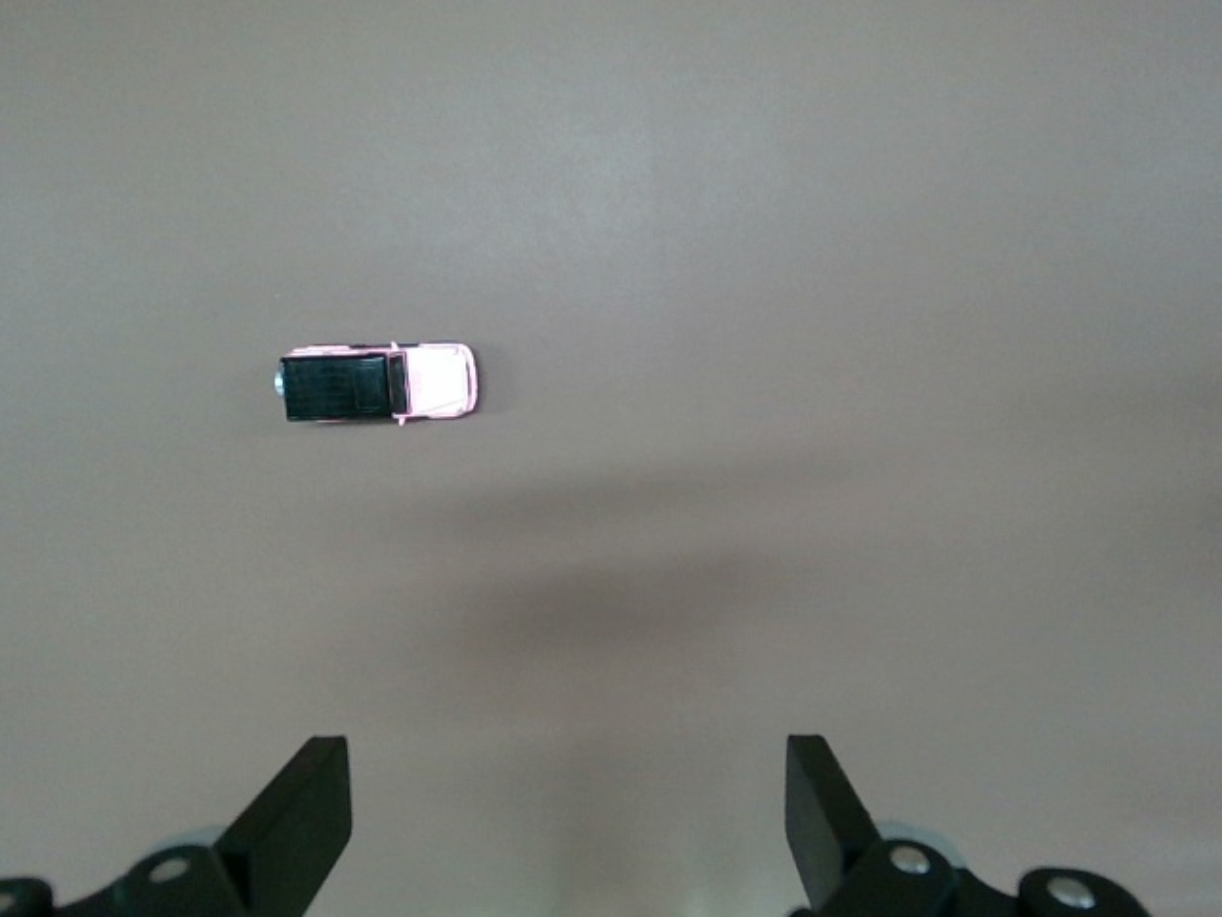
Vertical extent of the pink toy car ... 4.9 cm
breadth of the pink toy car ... 4.9 cm
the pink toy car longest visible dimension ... 13.0 cm
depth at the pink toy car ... 49.7 cm
